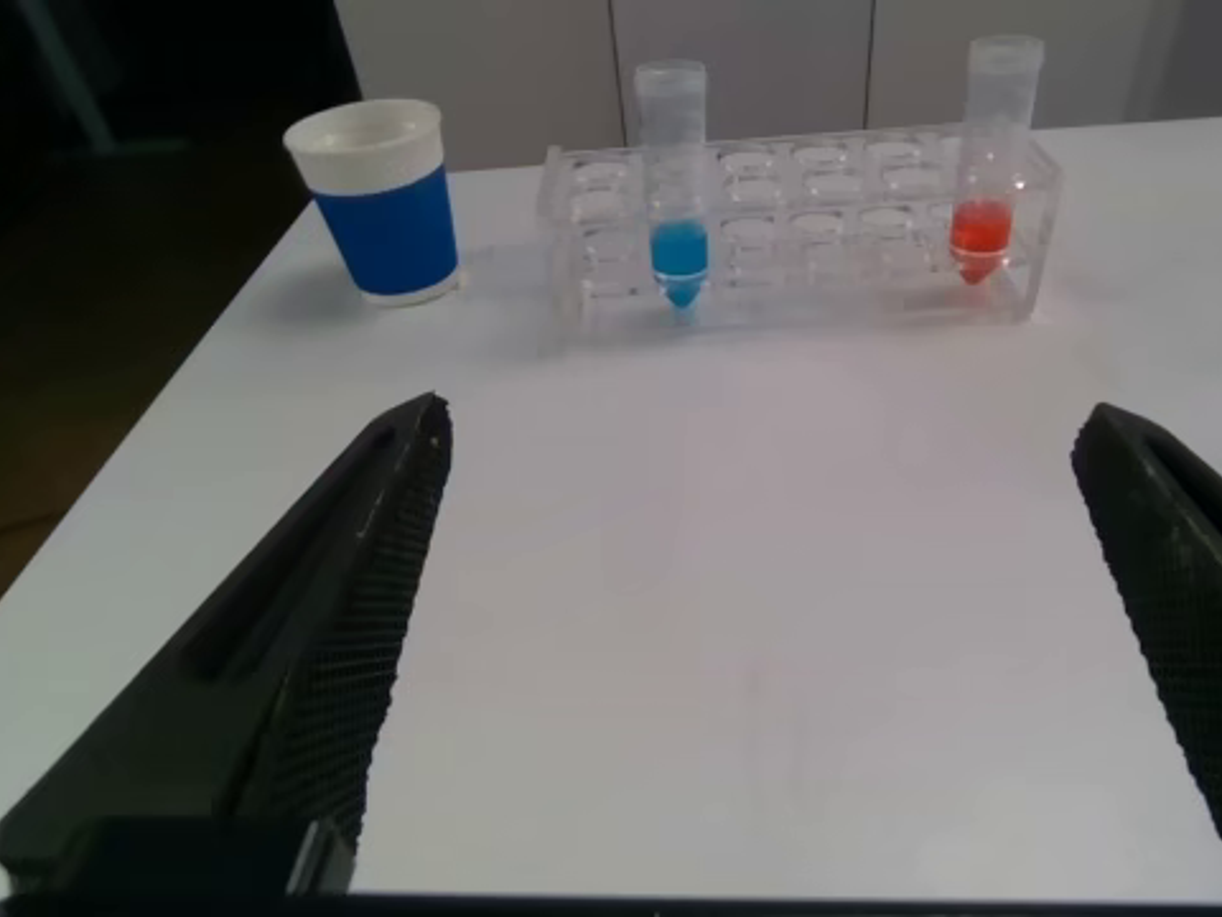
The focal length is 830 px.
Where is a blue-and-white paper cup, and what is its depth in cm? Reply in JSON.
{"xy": [370, 151], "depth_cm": 39.4}
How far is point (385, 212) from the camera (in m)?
0.419
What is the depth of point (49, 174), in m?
2.909
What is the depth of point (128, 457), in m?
0.370
